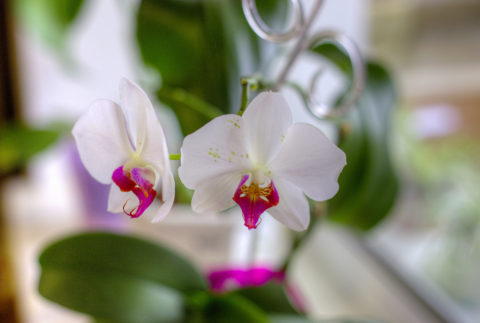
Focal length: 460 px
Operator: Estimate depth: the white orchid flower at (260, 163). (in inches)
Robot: It's about 9.2 in away.
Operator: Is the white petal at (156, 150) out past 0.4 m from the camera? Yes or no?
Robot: no
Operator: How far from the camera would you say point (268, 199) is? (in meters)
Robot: Roughly 0.229 m from the viewpoint.
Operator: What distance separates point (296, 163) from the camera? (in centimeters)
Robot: Roughly 22.3 cm.
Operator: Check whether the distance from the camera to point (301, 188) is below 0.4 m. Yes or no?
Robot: yes
